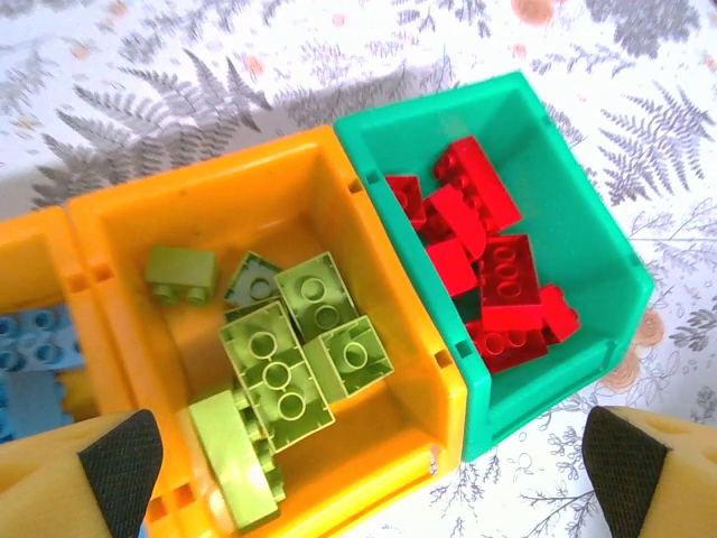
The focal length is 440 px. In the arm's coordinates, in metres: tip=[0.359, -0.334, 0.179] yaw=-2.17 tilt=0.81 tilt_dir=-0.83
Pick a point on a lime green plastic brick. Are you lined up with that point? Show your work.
Lime green plastic brick: pixel (347, 358)
Where the gripper would land if lowered straight down: (309, 425)
Offset right in the image: about 0.017 m
Offset up in the image: about 0.032 m
Image right, in the arm's axes = (cos(yaw), sin(yaw)) = (cos(-2.17), sin(-2.17)) = (-0.564, -0.826)
Image up, in the arm's axes = (-sin(yaw), cos(yaw)) = (0.826, -0.564)
Move = offset right * image right + offset up * image up = 0.017 * (-0.564, -0.826) + 0.032 * (0.826, -0.564) = (0.017, -0.032) m
New position = tip + move = (0.359, -0.334) + (0.017, -0.032) = (0.376, -0.366) m
Length of the move = sqrt(0.017^2 + (-0.032)^2) = 0.036 m
Lined up (within 0.02 m)? 0.036 >= 0.02, so no
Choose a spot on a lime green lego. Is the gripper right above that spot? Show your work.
Lime green lego: pixel (180, 274)
Where the gripper would land if lowered straight down: (309, 425)
Offset right in the image: about -0.066 m
Offset up in the image: about 0.072 m
Image right, in the arm's axes = (cos(yaw), sin(yaw)) = (cos(-2.17), sin(-2.17)) = (-0.564, -0.826)
Image up, in the arm's axes = (-sin(yaw), cos(yaw)) = (0.826, -0.564)
Move = offset right * image right + offset up * image up = -0.066 * (-0.564, -0.826) + 0.072 * (0.826, -0.564) = (0.097, 0.014) m
New position = tip + move = (0.359, -0.334) + (0.097, 0.014) = (0.456, -0.320) m
Length of the move = sqrt(0.097^2 + 0.014^2) = 0.098 m
Lined up (within 0.02 m)? 0.098 >= 0.02, so no
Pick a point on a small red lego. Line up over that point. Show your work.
Small red lego: pixel (404, 185)
Where the gripper would land if lowered straight down: (309, 425)
Offset right in the image: about 0.057 m
Offset up in the image: about 0.140 m
Image right, in the arm's axes = (cos(yaw), sin(yaw)) = (cos(-2.17), sin(-2.17)) = (-0.564, -0.826)
Image up, in the arm's axes = (-sin(yaw), cos(yaw)) = (0.826, -0.564)
Move = offset right * image right + offset up * image up = 0.057 * (-0.564, -0.826) + 0.140 * (0.826, -0.564) = (0.083, -0.126) m
New position = tip + move = (0.359, -0.334) + (0.083, -0.126) = (0.442, -0.460) m
Length of the move = sqrt(0.083^2 + (-0.126)^2) = 0.151 m
Already lined up (within 0.02 m)? 0.151 >= 0.02, so no
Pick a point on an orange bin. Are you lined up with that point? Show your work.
Orange bin: pixel (287, 201)
Where the gripper would land if lowered straight down: (309, 425)
Offset right in the image: about -0.016 m
Offset up in the image: about 0.117 m
Image right, in the arm's axes = (cos(yaw), sin(yaw)) = (cos(-2.17), sin(-2.17)) = (-0.564, -0.826)
Image up, in the arm's axes = (-sin(yaw), cos(yaw)) = (0.826, -0.564)
Move = offset right * image right + offset up * image up = -0.016 * (-0.564, -0.826) + 0.117 * (0.826, -0.564) = (0.106, -0.053) m
New position = tip + move = (0.359, -0.334) + (0.106, -0.053) = (0.465, -0.387) m
Length of the move = sqrt(0.106^2 + (-0.053)^2) = 0.119 m
Lined up (within 0.02 m)? 0.119 >= 0.02, so no
